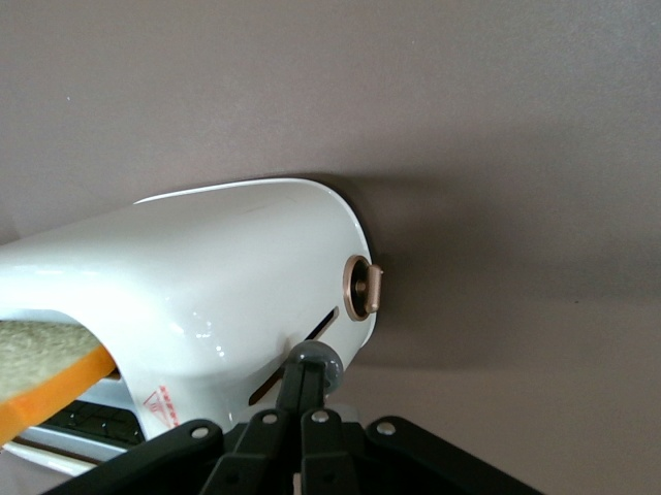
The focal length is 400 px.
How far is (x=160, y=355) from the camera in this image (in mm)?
144

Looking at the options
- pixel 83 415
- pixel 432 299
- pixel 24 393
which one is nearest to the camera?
pixel 24 393

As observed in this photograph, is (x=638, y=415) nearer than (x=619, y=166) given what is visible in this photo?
No

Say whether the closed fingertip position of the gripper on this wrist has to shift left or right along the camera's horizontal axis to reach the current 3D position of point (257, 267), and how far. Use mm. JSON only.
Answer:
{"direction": "left", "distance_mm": 23}

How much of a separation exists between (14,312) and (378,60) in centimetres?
22.6

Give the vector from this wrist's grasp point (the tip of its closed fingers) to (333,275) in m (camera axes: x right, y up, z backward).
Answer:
(0.009, 0.039, -0.059)

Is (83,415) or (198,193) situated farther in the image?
(198,193)

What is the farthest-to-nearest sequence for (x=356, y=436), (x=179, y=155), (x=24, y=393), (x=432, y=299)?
(x=179, y=155), (x=432, y=299), (x=24, y=393), (x=356, y=436)

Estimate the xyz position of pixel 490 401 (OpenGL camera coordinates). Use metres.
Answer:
(0.107, -0.107, -0.274)

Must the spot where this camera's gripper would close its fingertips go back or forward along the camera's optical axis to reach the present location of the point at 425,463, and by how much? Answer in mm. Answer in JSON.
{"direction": "back", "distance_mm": 64}

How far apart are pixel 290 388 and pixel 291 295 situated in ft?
0.169

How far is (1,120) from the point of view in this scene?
388 millimetres

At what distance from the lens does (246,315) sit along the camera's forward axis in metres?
0.155

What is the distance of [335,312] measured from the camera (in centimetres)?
21.4

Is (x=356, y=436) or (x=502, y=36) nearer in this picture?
(x=356, y=436)

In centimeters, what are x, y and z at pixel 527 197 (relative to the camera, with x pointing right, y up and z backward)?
(10.8, 2.9, -22.3)

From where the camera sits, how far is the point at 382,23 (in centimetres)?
22.3

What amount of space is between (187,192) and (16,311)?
15.4 cm

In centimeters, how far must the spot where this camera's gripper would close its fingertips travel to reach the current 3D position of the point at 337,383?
1.2

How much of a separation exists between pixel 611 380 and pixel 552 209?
0.367 feet

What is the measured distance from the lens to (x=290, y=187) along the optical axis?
0.794 feet

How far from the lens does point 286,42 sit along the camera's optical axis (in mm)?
249

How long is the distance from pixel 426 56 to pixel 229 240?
0.149 meters

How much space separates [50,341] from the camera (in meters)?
0.177

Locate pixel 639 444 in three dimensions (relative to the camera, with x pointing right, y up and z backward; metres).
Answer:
(0.187, -0.121, -0.243)

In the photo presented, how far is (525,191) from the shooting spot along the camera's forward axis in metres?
0.222

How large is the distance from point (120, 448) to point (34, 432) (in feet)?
0.243
